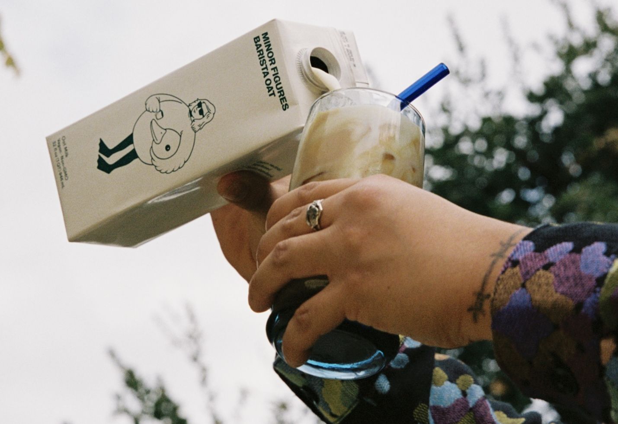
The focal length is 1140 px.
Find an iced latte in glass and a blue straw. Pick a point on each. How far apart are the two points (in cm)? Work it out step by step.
Iced latte in glass: pixel (350, 154), depth ≈ 55.6 cm
Blue straw: pixel (423, 84), depth ≈ 59.0 cm
Offset in the image plane ≈ 5.4 cm
Depth offset = 59.0 - 55.6 = 3.4 cm
Total distance = √(offset in the image plane² + depth offset²) = √(5.4² + 3.4²) = 6.4 cm
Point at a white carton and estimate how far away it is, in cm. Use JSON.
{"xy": [195, 133], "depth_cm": 66.7}
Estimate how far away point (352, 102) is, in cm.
57.8
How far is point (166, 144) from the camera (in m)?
0.676
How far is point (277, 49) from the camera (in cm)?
65.0
